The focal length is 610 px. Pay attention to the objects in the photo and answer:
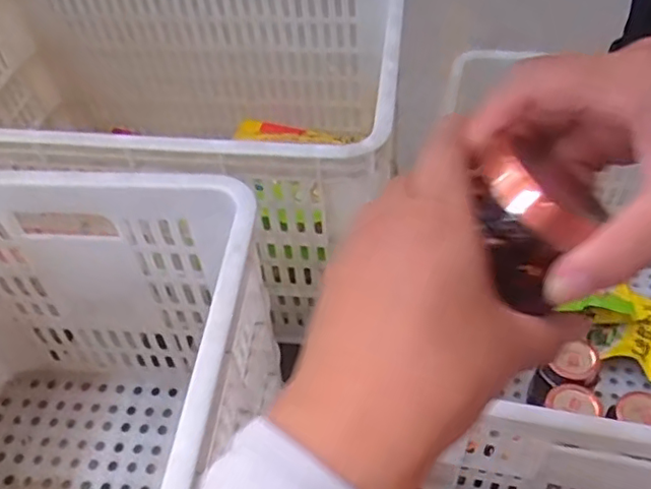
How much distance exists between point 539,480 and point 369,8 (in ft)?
1.936

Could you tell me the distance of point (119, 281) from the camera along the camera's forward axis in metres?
0.587

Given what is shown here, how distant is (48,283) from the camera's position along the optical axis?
60.0 cm

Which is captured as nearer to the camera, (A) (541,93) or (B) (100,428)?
(A) (541,93)

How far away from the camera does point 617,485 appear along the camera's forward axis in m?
0.525

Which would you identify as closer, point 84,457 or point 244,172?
point 244,172

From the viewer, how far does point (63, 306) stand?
24.80 inches

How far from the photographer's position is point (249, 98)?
935mm

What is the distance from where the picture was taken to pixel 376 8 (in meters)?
0.791

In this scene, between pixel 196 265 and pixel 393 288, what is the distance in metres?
0.388

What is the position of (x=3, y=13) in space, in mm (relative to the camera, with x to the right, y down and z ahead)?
(-431, -308, 839)

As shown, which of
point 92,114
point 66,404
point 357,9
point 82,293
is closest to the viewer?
point 82,293

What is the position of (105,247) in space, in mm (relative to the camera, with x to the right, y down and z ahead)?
(-198, 3, 552)

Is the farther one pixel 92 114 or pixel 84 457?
pixel 92 114

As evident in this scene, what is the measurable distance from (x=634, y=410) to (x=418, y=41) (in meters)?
0.773

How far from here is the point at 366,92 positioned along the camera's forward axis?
34.99 inches

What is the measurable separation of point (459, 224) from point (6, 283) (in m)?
0.537

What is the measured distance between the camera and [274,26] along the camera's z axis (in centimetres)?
83.9

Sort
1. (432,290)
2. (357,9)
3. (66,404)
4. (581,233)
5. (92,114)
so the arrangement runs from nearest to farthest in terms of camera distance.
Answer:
(432,290) < (581,233) < (66,404) < (357,9) < (92,114)

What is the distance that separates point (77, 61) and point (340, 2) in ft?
1.348

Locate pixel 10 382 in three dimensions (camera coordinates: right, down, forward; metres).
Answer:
(-0.372, 0.164, 0.718)

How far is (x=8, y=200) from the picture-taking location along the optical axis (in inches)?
20.37

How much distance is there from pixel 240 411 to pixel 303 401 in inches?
11.82
